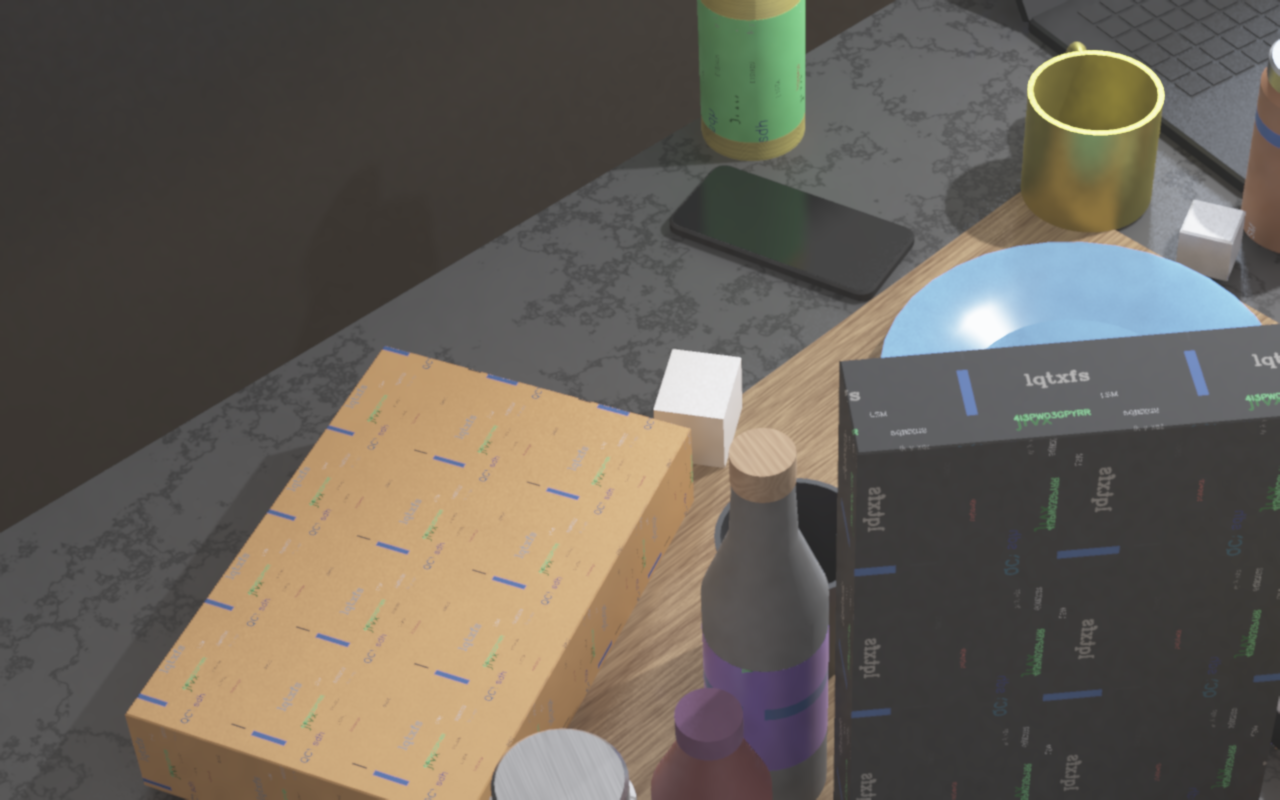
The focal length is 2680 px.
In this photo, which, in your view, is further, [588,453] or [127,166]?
[127,166]

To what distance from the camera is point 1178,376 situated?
110.1 cm

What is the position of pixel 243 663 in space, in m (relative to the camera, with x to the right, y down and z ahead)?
(-0.198, 0.132, 1.341)

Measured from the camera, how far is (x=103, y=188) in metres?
1.623

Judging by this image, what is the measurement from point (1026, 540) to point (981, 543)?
0.062ft

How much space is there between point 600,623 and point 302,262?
1.604 feet

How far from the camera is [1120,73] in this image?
163.6 cm

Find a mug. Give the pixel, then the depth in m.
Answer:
(1085, 161), 1.594 m

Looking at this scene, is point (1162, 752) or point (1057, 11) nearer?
point (1162, 752)

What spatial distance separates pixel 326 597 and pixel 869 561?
0.357m

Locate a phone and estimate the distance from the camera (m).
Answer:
(792,232), 1.635 m

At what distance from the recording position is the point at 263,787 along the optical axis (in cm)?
131.5

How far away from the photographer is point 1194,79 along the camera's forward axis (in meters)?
1.717

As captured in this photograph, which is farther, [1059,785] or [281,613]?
[281,613]

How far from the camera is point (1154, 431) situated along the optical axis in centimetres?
108.2

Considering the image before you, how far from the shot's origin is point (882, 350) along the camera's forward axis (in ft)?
5.138

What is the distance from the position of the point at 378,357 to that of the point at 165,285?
0.263 metres

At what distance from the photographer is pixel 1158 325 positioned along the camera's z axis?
5.119ft

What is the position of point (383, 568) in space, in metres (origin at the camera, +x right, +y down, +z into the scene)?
(-0.132, 0.087, 1.382)
